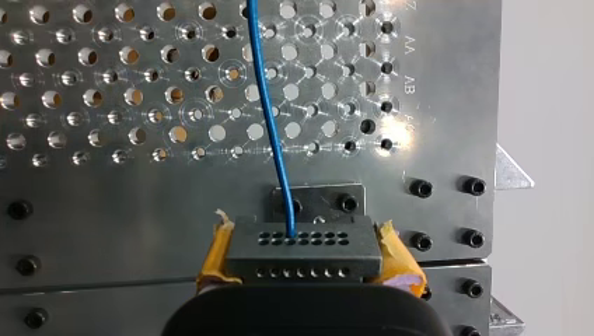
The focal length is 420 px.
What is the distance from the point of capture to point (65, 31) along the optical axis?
8.11 inches

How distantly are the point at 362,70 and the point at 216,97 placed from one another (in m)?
0.077

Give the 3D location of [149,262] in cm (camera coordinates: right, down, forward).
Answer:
(-8.1, 4.5, 22.8)

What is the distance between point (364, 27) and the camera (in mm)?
217

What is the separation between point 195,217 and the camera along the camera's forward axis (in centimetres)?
22.6

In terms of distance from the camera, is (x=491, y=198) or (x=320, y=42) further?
(x=491, y=198)

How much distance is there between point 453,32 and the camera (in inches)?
8.72

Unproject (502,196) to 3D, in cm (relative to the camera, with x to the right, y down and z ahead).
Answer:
(12.6, 1.0, 26.3)

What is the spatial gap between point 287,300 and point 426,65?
0.591 ft

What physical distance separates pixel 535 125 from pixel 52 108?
0.881 ft

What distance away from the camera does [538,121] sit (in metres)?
0.254

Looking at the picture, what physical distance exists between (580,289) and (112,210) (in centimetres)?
29.7

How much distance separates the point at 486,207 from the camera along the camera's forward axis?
0.238 m

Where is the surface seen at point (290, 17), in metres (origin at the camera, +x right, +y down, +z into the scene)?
(-0.004, -0.082, 0.213)

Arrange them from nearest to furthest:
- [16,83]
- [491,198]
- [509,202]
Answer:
[16,83] → [491,198] → [509,202]

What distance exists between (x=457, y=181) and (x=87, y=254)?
0.204 meters

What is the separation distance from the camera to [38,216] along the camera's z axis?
0.220m

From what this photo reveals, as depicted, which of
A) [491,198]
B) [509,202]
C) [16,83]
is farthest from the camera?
[509,202]

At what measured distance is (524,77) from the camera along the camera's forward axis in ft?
0.814

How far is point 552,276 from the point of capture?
0.913 ft

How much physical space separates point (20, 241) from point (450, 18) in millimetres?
252

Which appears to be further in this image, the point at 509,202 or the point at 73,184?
the point at 509,202
